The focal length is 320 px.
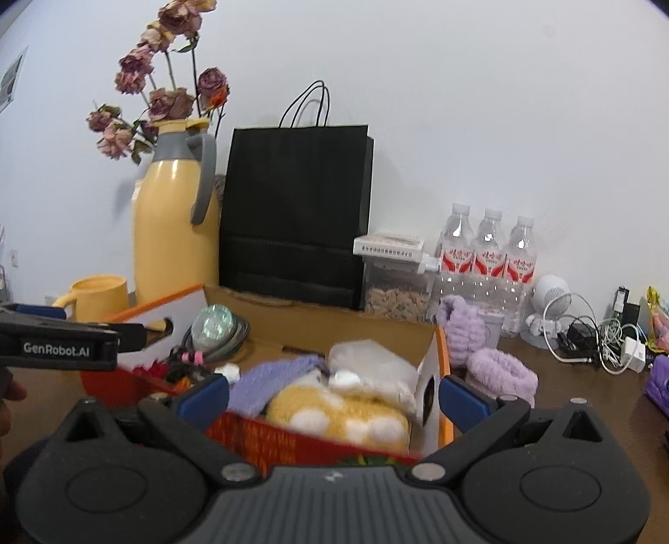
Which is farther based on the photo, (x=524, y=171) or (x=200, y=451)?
(x=524, y=171)

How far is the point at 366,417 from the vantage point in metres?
0.196

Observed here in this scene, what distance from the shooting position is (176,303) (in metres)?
0.378

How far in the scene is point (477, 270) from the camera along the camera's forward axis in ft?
1.727

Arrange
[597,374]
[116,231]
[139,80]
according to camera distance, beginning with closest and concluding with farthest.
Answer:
[597,374] < [139,80] < [116,231]

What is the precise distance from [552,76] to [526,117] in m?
0.130

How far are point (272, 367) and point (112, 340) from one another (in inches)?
8.12

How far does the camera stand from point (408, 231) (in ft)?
1.947

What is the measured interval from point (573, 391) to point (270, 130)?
63.1 centimetres

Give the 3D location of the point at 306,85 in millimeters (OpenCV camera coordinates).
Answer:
(-57, -383, 581)

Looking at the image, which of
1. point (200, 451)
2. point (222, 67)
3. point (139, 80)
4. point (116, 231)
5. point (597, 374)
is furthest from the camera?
point (116, 231)

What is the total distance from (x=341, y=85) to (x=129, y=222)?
0.633 meters

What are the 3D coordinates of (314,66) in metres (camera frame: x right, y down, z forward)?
(-0.040, -0.424, 0.568)

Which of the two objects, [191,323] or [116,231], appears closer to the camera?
[191,323]

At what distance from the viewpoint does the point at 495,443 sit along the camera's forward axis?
0.205 feet

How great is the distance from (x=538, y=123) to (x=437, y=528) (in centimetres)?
67.9

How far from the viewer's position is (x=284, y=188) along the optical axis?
1.723ft

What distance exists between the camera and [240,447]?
0.181 meters

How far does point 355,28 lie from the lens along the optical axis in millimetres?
530

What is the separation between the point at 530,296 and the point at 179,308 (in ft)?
1.909

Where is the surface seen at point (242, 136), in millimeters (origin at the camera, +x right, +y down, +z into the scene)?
(-164, -246, 530)

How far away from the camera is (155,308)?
341 millimetres

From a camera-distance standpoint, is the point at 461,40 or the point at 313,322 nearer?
the point at 313,322
